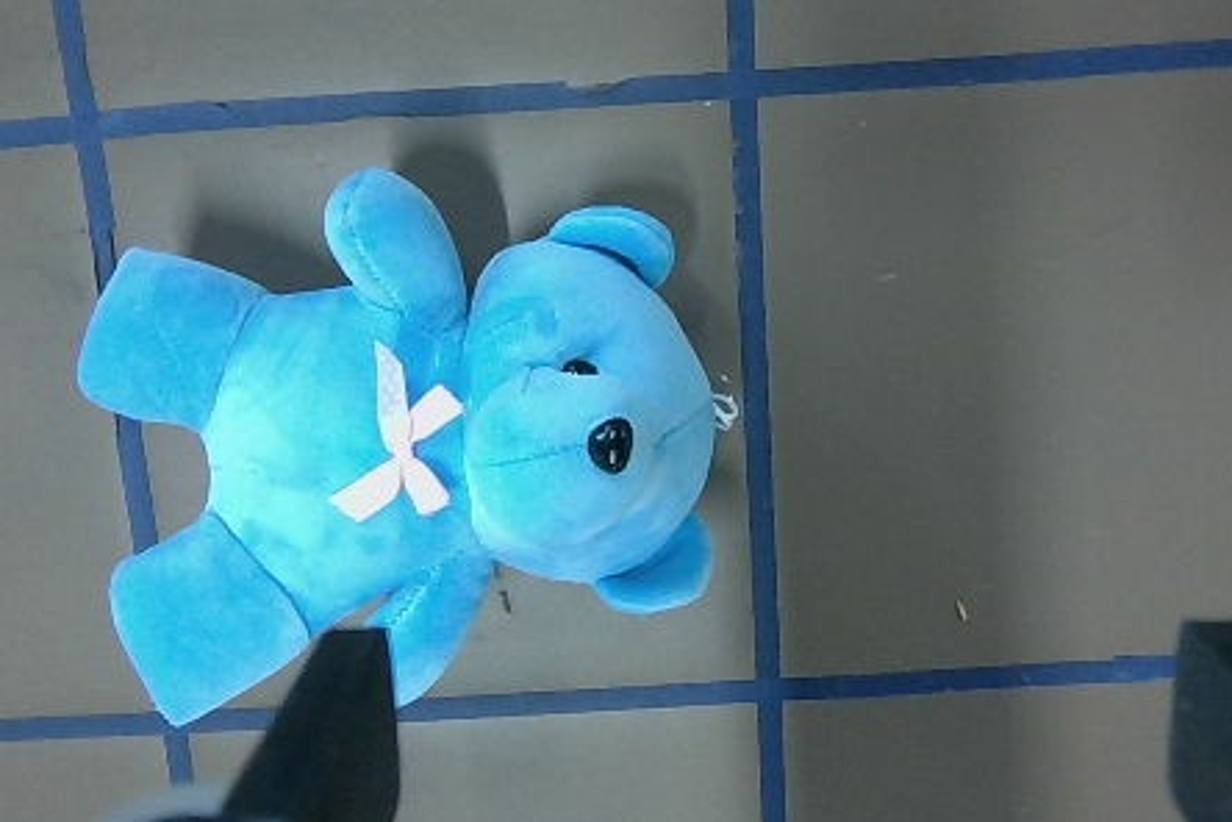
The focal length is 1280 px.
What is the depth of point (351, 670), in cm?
13.2
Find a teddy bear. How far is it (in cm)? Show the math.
Position in the image: (403, 434)
Endpoints: (330, 200), (453, 653)
Size in the image = √((453 - 330)² + (653 - 200)²) = 469 px
True size ≈ 15.7 cm
Depth = focal length × true size / size in the image = 1280 × 15.7 / 469 = 42.8 cm
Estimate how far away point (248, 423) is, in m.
0.42
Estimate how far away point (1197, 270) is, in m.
0.47
